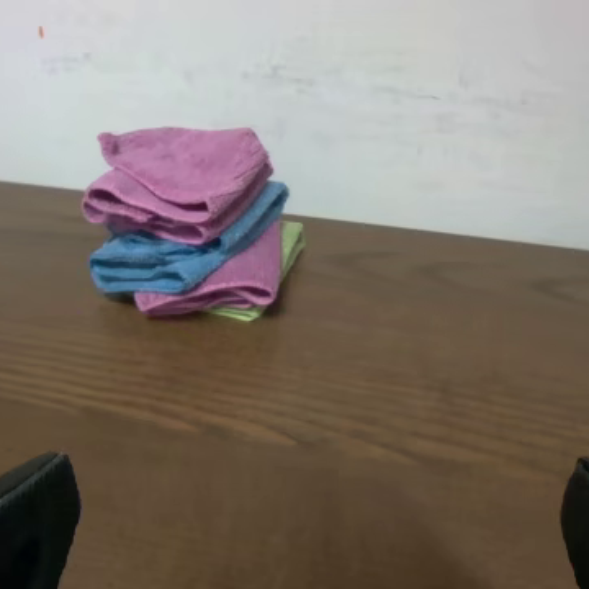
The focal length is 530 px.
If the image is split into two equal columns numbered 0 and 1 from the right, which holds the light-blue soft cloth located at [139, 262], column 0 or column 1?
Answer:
column 1
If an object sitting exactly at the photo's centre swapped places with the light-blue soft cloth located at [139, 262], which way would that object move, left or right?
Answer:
left
